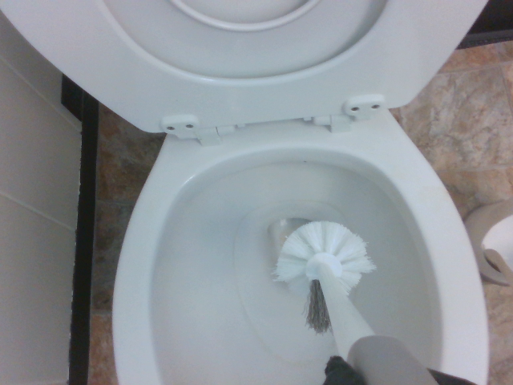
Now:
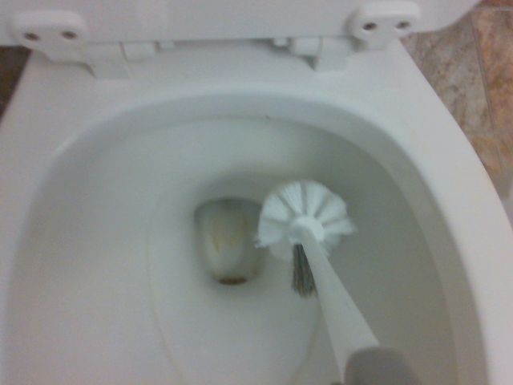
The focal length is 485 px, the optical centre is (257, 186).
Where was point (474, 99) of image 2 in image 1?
[498, 154]
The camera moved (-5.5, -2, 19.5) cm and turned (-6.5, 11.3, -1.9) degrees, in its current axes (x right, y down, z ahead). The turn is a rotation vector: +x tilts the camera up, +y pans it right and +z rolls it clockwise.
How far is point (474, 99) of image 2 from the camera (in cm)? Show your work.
Same point in image 1: (498, 154)
Lens distortion: small
Corrected for the turn = (498, 154) rotated by (6.5, -11.3, 1.9) degrees = (392, 108)
Parallax in x = 392 - 474 = -82 px
Pixels from centre = 392 - 257 = 135 px
Depth = (focal length · move right - pixels from centre · move ahead) / parallax = (485 · (-5.5) - 135 · 19.5) / (-82) = (-2667.5 - 2632.5) / (-82) = -5300 / (-82) = 64.6 cm
